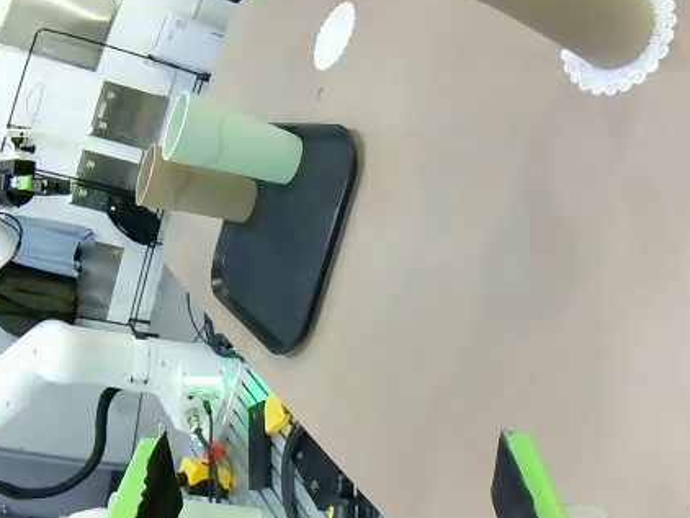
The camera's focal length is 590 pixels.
The distance between the lens and point <391, 424> is forty-eight centimetres.
Point <64, 4> is at a depth of three hundred seventy-two centimetres.
The range from the camera to point <604, 316> is thirty-three centimetres.
The camera sees point <337, 427> at a depth of fifty-four centimetres.
